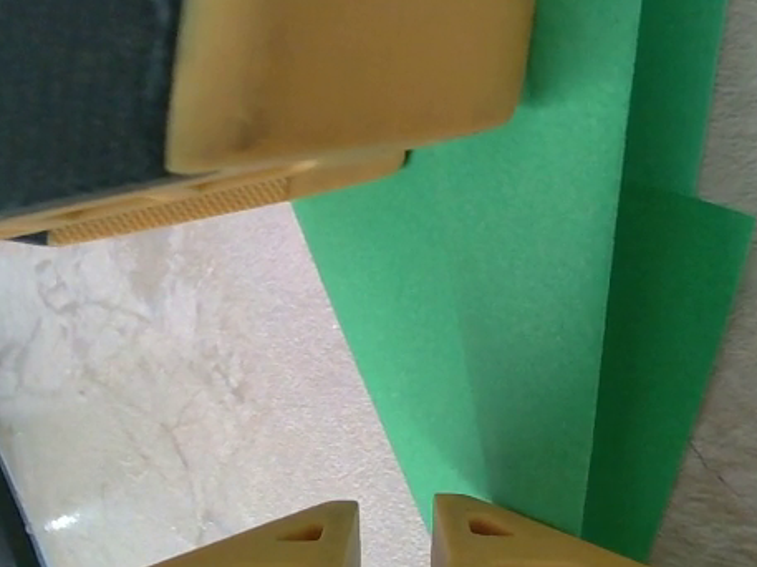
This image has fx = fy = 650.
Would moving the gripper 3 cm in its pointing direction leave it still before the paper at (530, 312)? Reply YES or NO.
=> NO.
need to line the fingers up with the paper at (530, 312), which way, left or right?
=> right
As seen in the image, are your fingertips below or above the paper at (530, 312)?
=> Below.
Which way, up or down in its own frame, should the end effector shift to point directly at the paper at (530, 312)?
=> Up.
